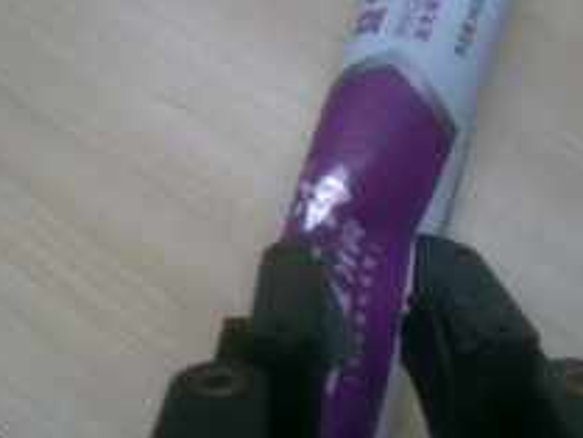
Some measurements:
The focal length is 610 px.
Q1. Find the distance between the point at (x=82, y=168) and the camera.
[a] 16.8 centimetres
[b] 6.1 centimetres
[c] 10.2 centimetres
A1. [a] 16.8 centimetres

Q2. Depth-wise, how much farther is the point at (x=110, y=408) than the point at (x=444, y=403)?
[a] 13.5 centimetres
[b] 7.4 centimetres
[c] 24.6 centimetres
[d] 4.1 centimetres
A2. [b] 7.4 centimetres

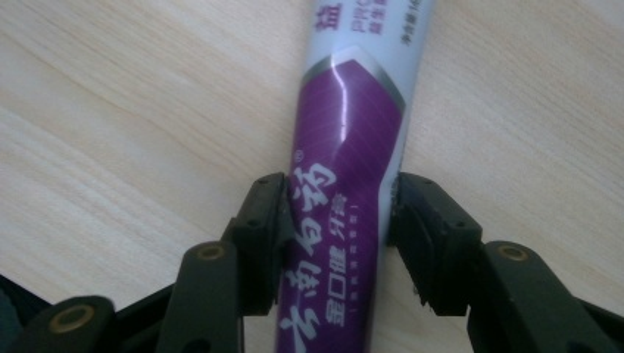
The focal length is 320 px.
Q3. Find the distance between the point at (x=280, y=99) and the camera.
[a] 4.6 centimetres
[b] 17.7 centimetres
[c] 11.3 centimetres
[d] 7.2 centimetres
A3. [c] 11.3 centimetres

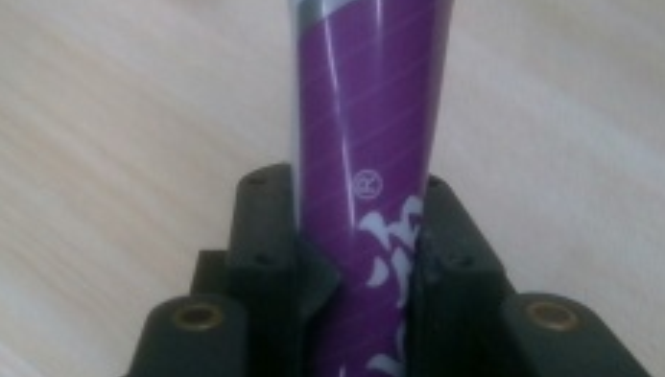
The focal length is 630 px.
Q4. Find the distance between the point at (x=240, y=283) and the camera.
[a] 7.5 centimetres
[b] 16.3 centimetres
A4. [a] 7.5 centimetres

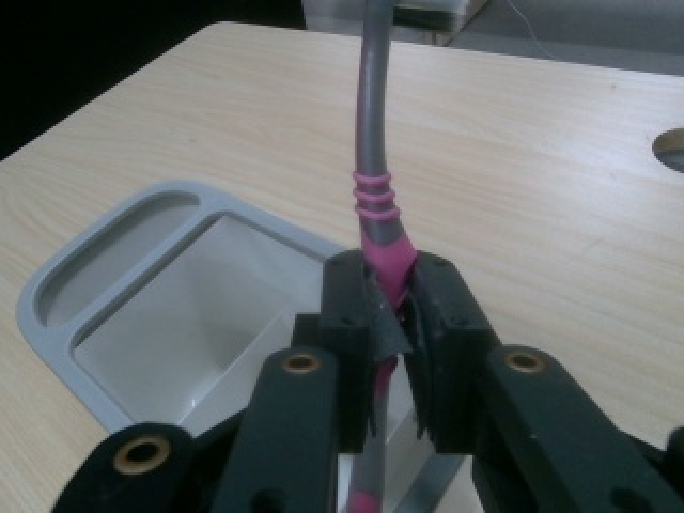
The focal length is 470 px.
Q5. Find the distance between the point at (x=629, y=189) and the camera.
[a] 28.1 centimetres
[b] 39.9 centimetres
A5. [a] 28.1 centimetres

